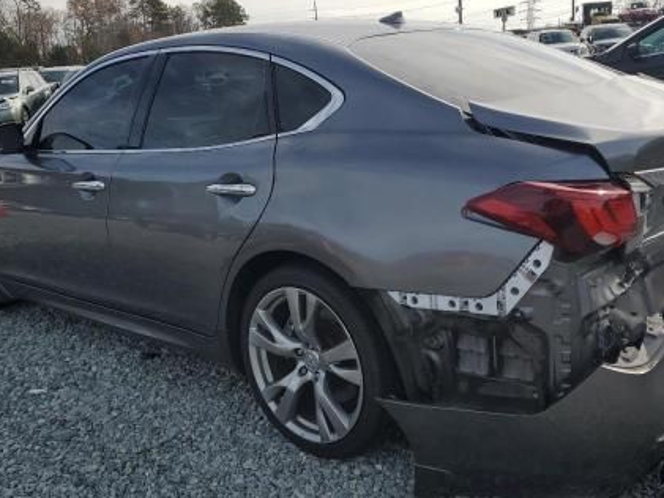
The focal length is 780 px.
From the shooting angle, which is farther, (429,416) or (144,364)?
(144,364)

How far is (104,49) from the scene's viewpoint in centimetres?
6558

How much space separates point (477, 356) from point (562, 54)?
176cm

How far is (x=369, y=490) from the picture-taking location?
2738 millimetres

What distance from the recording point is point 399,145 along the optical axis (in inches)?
100

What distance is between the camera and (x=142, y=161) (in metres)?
3.47

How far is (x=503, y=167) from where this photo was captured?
7.55ft

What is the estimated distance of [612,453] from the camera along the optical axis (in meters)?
2.31

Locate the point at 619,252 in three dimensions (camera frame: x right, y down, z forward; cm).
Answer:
(86, 1, 232)

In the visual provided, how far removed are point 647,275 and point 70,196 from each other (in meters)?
2.71

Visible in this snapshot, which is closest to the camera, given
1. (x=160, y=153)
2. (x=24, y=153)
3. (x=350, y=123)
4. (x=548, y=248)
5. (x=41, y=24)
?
(x=548, y=248)

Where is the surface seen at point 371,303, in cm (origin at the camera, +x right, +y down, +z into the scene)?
(13, 18, 260)

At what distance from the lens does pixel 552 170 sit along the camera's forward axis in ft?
7.35

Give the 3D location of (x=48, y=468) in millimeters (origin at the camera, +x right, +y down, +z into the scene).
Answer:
(-1106, 858, 3048)

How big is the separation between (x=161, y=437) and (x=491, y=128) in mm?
1863

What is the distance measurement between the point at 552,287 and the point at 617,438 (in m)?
0.50

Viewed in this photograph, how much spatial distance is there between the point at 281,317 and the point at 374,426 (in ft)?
1.85

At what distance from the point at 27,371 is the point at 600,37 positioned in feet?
102

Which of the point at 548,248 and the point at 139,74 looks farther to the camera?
the point at 139,74

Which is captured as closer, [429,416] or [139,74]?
[429,416]

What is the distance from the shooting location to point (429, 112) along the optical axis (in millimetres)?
2555

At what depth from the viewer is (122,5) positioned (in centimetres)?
7696

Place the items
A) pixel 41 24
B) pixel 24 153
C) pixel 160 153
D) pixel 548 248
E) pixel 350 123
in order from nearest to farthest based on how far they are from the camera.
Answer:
pixel 548 248
pixel 350 123
pixel 160 153
pixel 24 153
pixel 41 24
